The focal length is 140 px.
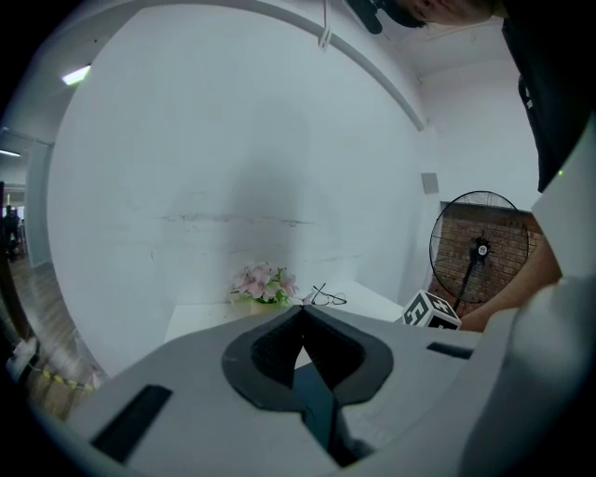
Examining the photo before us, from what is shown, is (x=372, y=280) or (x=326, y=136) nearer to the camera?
(x=326, y=136)

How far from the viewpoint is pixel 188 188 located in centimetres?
33.1

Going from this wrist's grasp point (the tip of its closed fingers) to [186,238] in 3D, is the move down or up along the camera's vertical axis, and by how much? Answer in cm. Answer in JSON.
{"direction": "up", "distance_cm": 5.0}

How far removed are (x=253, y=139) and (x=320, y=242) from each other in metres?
0.452

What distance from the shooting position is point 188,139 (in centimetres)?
29.9

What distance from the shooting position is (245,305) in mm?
447

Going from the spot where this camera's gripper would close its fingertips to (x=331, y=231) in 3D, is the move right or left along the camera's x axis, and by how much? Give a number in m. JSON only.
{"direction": "right", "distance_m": 0.136}

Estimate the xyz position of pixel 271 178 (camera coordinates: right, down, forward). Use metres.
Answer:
(-0.089, -0.193, 0.440)

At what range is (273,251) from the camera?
1.596 ft

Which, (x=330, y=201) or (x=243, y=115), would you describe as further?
(x=330, y=201)

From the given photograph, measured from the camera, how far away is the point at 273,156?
429mm

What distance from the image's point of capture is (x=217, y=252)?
1.311 ft

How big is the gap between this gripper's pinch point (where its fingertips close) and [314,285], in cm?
51.8

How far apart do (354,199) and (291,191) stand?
325 mm

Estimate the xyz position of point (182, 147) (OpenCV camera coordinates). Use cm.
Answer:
(-33.6, -25.8, 29.6)

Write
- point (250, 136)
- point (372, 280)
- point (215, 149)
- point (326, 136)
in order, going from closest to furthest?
point (215, 149) → point (250, 136) → point (326, 136) → point (372, 280)

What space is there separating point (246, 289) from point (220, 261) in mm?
159

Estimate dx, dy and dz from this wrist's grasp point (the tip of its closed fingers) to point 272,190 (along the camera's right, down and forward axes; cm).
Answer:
(-9.4, -20.7, 33.9)

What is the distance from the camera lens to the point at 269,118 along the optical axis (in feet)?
1.288

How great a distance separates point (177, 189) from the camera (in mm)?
316

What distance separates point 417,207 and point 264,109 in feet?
4.586

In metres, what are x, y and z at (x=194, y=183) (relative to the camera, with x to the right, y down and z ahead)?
(-0.299, -0.152, 0.337)

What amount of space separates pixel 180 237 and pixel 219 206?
0.489 ft

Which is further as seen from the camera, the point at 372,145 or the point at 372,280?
the point at 372,280

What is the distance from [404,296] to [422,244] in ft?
1.944

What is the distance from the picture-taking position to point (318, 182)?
0.523m

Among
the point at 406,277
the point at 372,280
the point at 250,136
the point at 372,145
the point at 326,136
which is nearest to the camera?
the point at 250,136
